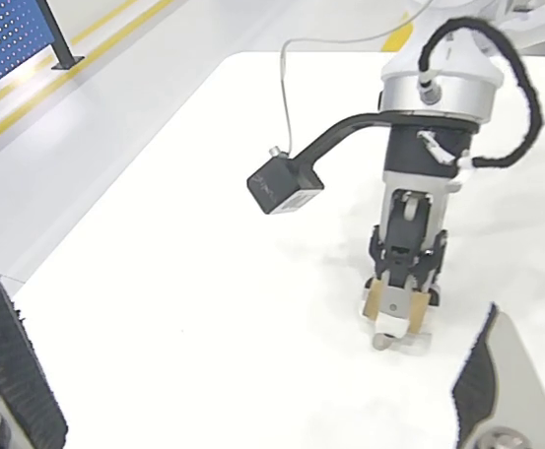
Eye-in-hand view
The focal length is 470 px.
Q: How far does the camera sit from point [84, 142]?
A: approximately 1995 mm
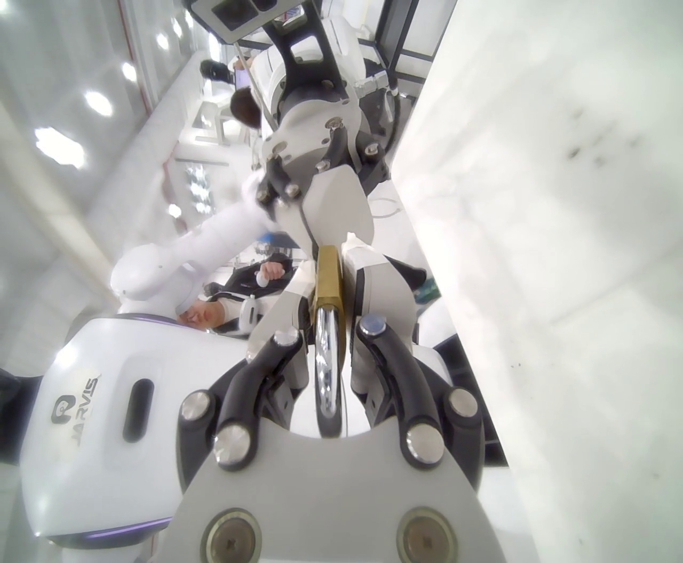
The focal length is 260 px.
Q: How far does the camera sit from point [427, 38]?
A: approximately 1255 mm
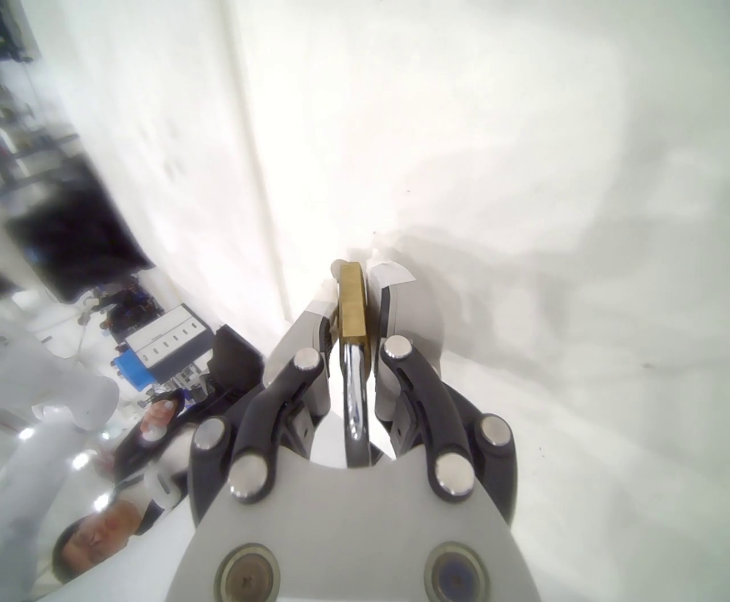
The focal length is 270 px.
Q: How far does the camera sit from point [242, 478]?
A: approximately 53 mm
